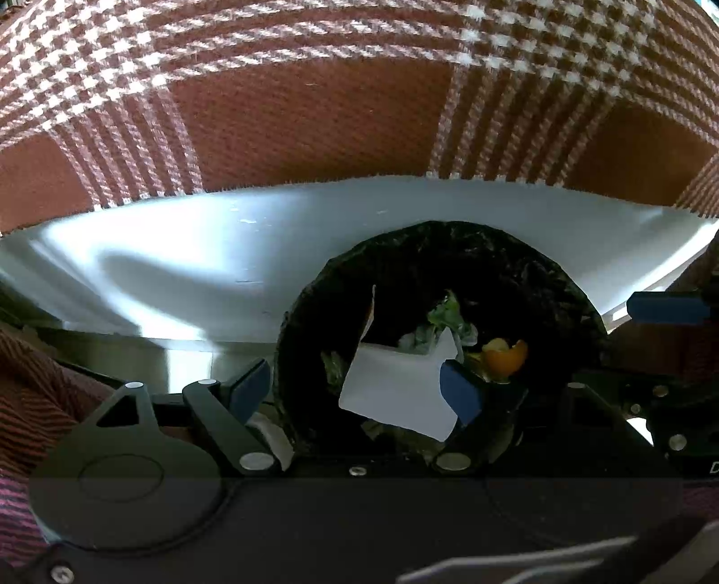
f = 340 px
the spot at (616, 112) depth from viewpoint	11.5cm
the spot at (459, 347)/the spot at (405, 112) closer to camera	the spot at (405, 112)
the spot at (117, 339) camera depth	63.1cm
which nearer the spot at (504, 135) or the spot at (305, 41)	the spot at (305, 41)
